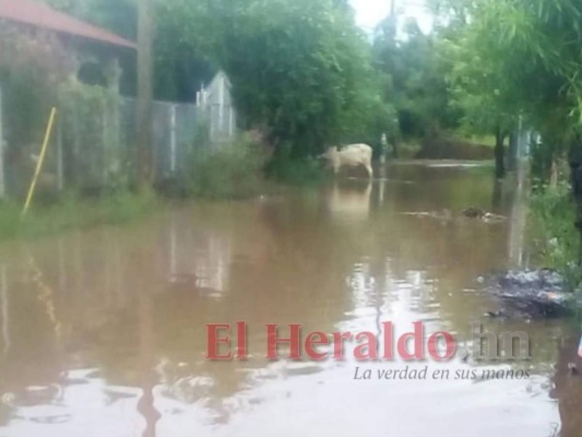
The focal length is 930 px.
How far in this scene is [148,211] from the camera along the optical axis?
15570 mm

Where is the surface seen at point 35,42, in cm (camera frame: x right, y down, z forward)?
(-379, -261, 1384)

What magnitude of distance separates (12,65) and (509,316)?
847 centimetres

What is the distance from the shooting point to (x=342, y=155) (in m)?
30.7

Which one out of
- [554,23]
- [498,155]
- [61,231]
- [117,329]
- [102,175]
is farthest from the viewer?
[498,155]

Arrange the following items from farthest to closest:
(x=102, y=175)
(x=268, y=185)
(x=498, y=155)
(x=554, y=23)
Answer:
(x=498, y=155) > (x=268, y=185) > (x=102, y=175) > (x=554, y=23)

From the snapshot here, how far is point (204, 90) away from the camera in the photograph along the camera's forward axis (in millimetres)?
23641

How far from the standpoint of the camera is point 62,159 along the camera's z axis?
597 inches

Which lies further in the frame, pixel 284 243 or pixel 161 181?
pixel 161 181

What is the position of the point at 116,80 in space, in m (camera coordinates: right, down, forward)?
(-3.16, -2.49, 16.83)

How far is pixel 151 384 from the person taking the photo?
6551 mm

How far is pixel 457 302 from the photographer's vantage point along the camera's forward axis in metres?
9.42

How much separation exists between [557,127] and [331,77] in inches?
682

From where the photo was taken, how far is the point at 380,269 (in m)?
11.3

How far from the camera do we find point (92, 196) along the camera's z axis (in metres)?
15.4

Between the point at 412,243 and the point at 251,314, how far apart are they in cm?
546

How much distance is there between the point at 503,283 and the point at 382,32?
1498 inches

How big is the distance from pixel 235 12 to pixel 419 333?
16330 millimetres

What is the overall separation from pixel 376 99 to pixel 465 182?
4225mm

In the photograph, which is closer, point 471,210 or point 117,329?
point 117,329

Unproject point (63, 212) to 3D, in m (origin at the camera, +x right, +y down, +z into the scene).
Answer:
(-3.33, -0.09, 13.64)

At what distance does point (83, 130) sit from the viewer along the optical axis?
601 inches

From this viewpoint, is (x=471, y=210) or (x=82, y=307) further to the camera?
(x=471, y=210)
